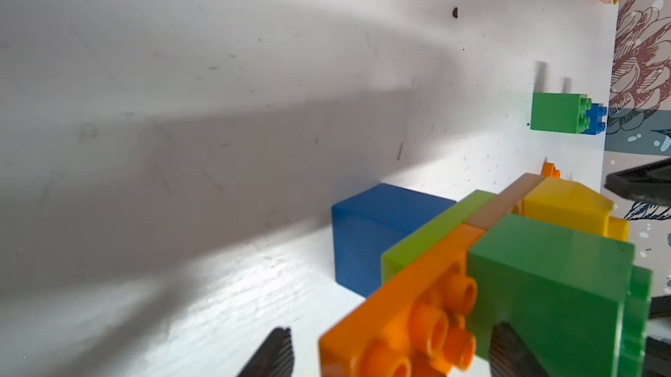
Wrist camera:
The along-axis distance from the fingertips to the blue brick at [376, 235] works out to 1.5 inches.
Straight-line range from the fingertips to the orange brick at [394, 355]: 0.8 inches.
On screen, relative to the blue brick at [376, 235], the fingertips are lower.
